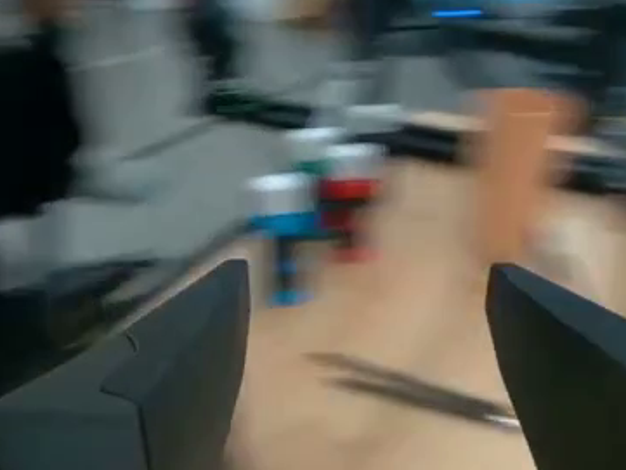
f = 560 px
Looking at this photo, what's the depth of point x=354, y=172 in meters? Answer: 0.454 metres
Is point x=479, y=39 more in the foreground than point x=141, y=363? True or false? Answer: false
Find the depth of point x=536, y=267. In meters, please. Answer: 0.477 metres
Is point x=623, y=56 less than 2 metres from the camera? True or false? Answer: true
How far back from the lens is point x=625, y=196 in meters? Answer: 0.579 metres
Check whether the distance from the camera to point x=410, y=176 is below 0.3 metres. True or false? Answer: false
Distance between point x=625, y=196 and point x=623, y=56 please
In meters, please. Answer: 0.544 metres
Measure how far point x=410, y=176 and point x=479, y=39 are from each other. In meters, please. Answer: 0.670 metres
